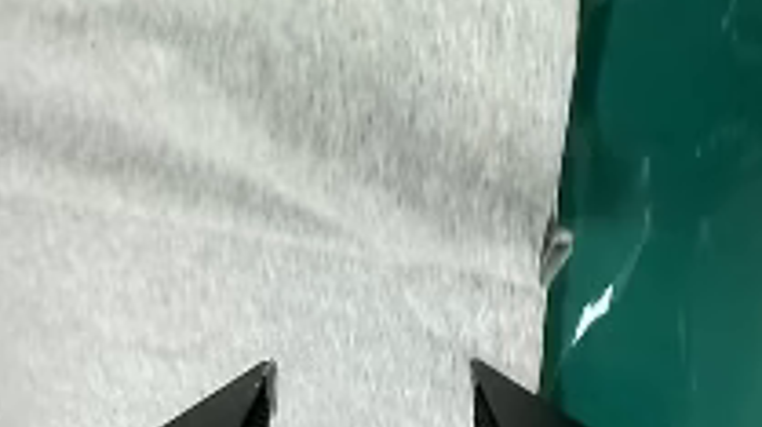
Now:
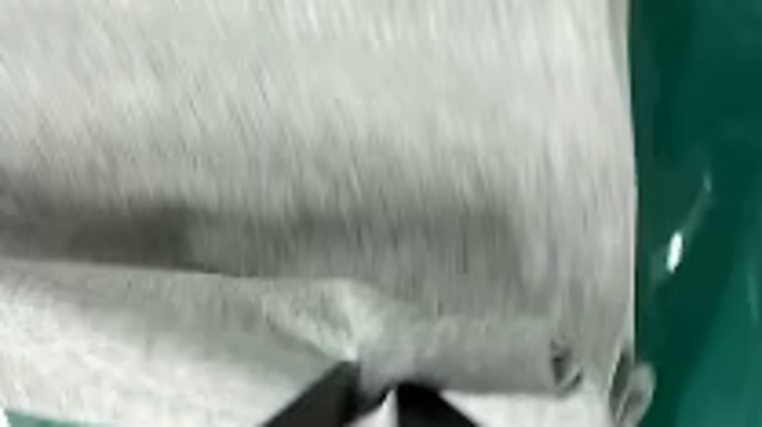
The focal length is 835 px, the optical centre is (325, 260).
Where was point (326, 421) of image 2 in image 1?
on the gripper
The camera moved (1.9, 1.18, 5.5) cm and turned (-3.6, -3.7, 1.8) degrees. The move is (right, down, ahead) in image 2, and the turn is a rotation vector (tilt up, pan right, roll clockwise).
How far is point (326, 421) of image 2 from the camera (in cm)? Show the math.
Match in image 1: it moves with the camera, so can't triangulate
Estimated depth: about 13.5 cm
